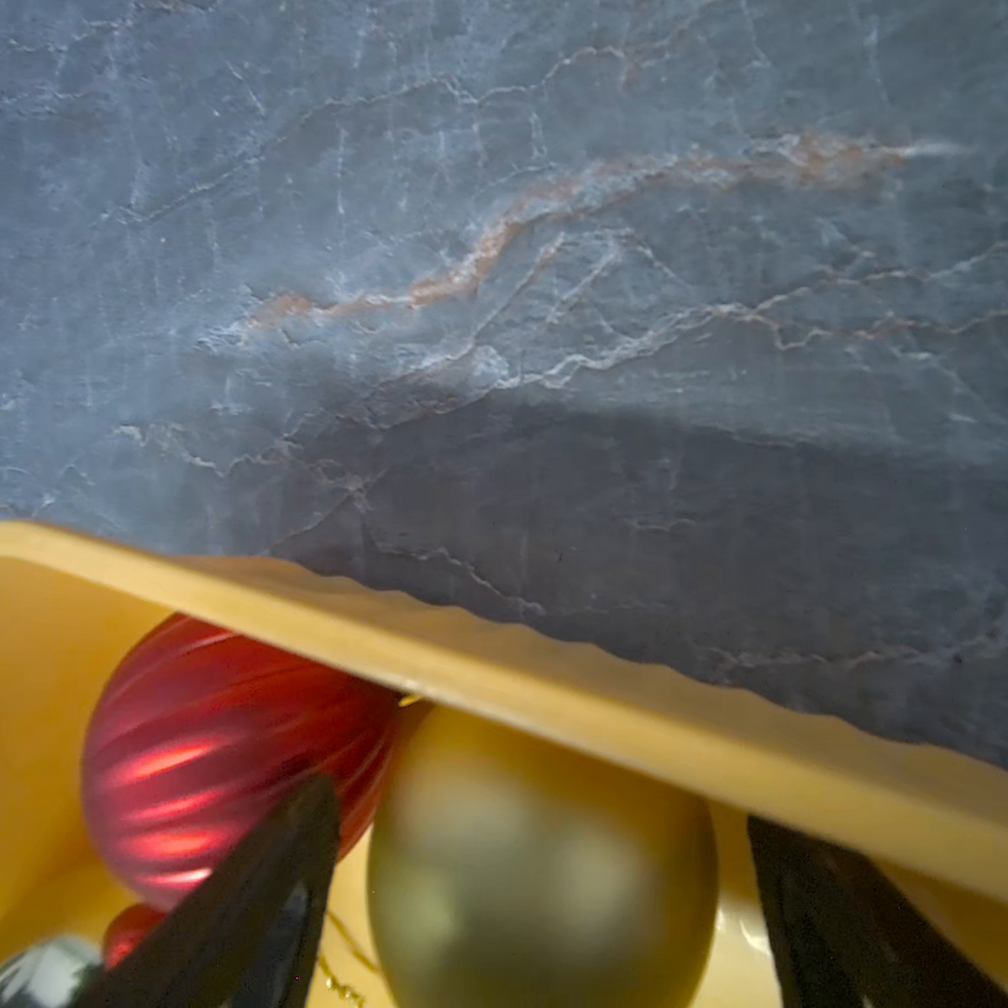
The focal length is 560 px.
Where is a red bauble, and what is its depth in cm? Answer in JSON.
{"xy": [217, 751], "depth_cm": 9.2}
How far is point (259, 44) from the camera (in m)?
0.167
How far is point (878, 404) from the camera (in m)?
0.112
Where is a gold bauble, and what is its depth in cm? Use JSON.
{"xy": [540, 874], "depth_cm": 8.1}
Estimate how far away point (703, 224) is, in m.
0.124
